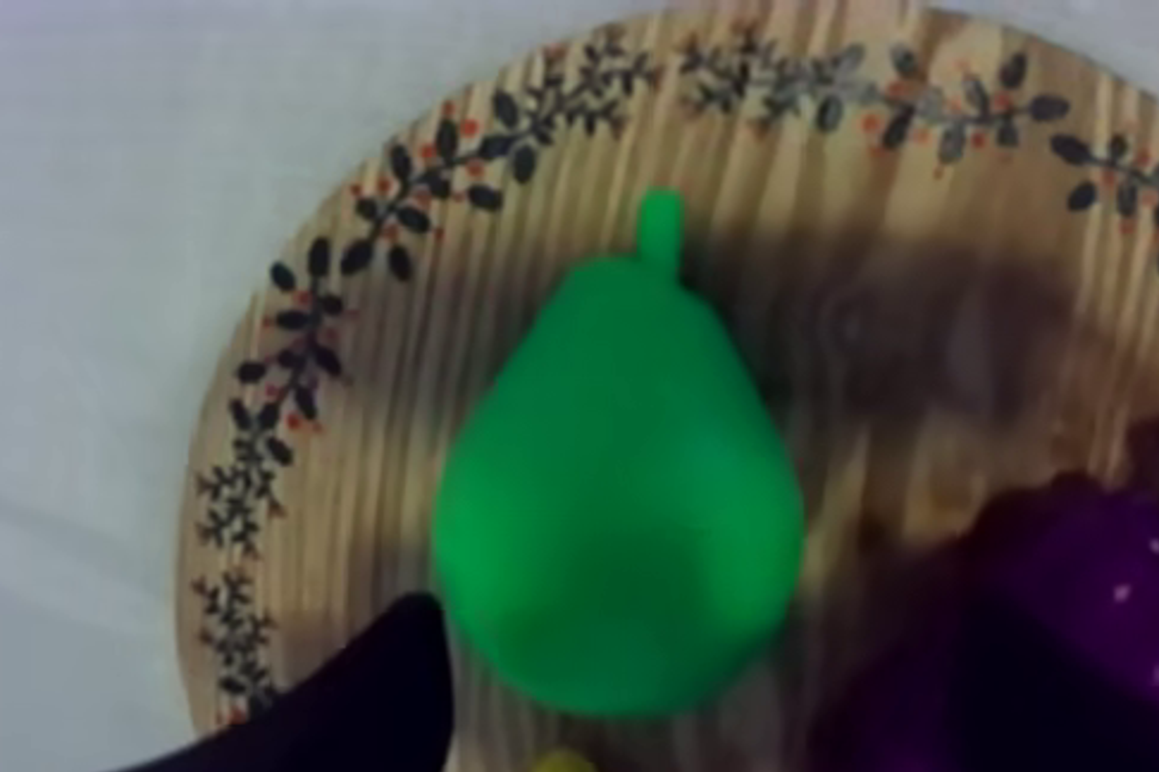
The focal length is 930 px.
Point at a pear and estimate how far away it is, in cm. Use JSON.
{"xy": [618, 515], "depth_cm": 15.1}
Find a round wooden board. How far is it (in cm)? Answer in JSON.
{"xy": [1009, 277], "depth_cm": 19.2}
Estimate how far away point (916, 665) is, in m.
0.18
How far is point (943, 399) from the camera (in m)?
0.20
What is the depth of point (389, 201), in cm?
19.6
